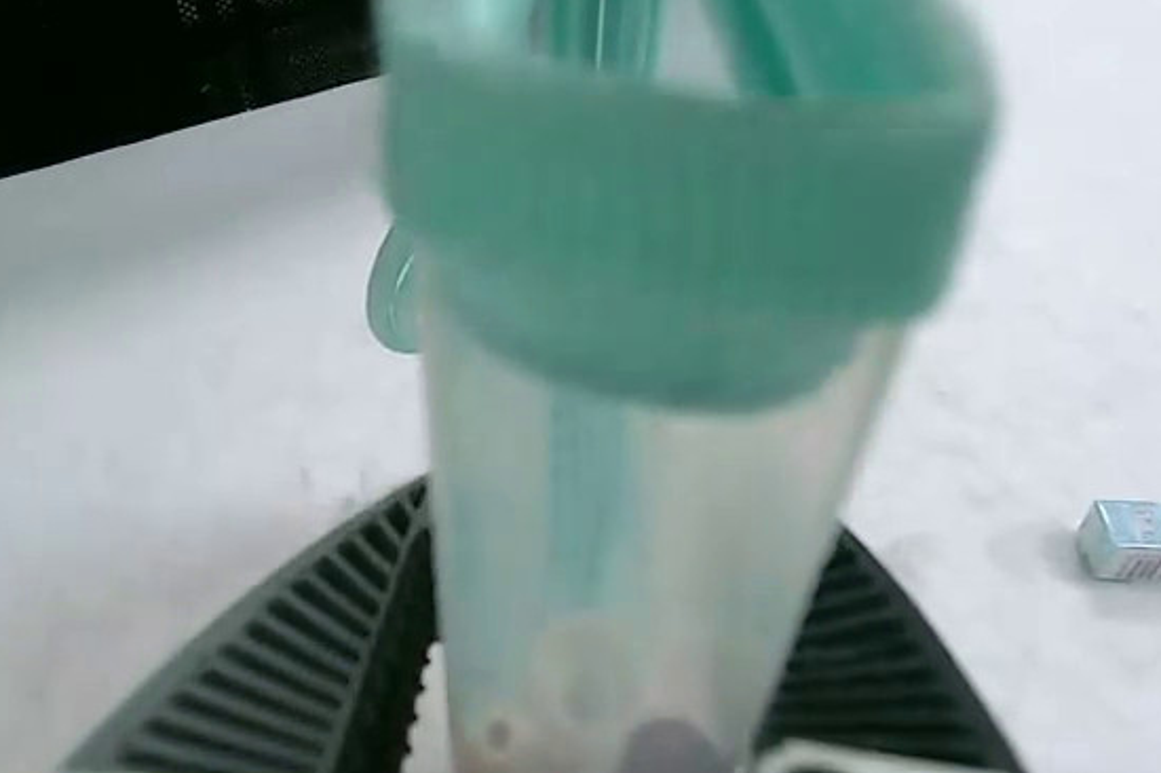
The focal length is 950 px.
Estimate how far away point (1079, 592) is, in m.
0.254
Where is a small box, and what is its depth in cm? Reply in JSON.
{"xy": [1132, 539], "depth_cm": 25.5}
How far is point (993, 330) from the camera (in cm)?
32.7
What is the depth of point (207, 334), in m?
0.346
